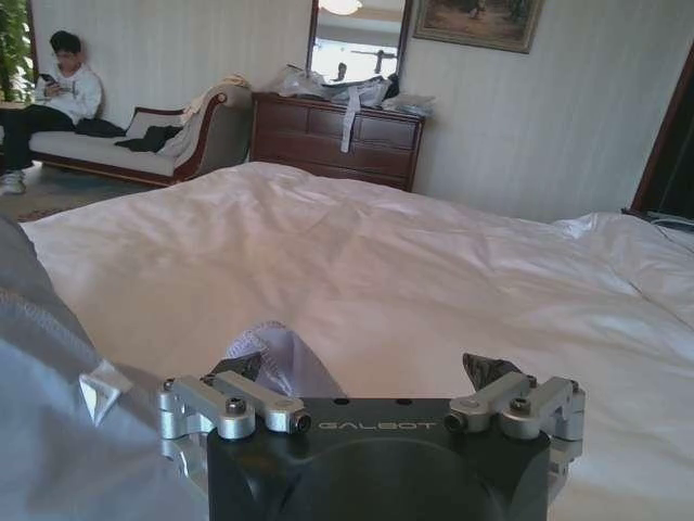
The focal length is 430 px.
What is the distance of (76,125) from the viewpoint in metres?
3.420

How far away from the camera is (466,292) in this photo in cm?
65.5

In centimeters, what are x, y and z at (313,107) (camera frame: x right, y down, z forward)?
(-19.0, -103.9, 282.9)

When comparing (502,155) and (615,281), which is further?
(502,155)

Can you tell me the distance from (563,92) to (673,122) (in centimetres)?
70.9

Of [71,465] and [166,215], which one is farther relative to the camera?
[166,215]

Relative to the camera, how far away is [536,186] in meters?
3.169

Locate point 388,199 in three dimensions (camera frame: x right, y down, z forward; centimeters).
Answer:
(13.8, -19.2, 126.8)

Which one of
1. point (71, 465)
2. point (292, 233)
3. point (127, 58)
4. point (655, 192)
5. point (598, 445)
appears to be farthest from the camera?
point (127, 58)

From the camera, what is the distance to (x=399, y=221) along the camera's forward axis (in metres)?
1.001

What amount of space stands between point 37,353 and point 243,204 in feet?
2.369

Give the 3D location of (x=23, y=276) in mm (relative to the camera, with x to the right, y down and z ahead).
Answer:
(-223, 9, 293)

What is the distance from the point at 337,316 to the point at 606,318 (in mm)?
385

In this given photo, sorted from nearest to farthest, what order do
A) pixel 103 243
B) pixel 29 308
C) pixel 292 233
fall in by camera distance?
pixel 29 308, pixel 103 243, pixel 292 233

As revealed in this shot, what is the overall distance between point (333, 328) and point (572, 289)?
0.473 m

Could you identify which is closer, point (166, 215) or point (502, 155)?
point (166, 215)

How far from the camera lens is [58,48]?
10.838 ft

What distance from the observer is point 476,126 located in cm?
312.6

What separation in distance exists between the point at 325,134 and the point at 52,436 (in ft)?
9.170

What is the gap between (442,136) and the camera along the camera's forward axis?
3.193 metres

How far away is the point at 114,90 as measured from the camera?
11.757 feet

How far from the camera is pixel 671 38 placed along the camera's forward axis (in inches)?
107.31

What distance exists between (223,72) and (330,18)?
939 millimetres
